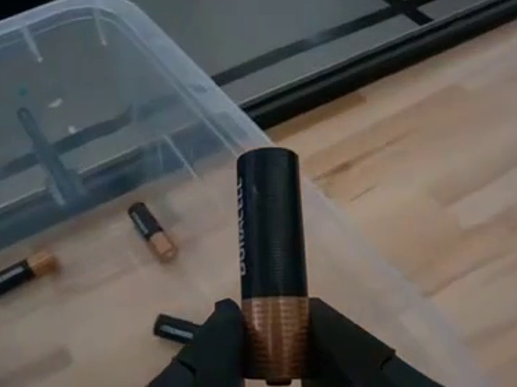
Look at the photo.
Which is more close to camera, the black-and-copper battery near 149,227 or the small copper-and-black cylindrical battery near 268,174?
small copper-and-black cylindrical battery
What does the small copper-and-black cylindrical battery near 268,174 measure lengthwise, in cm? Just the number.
5.0
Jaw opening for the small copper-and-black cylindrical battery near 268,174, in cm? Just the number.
1.4
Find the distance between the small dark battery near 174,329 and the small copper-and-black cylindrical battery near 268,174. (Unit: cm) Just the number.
18.8
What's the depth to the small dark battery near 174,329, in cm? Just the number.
27.0
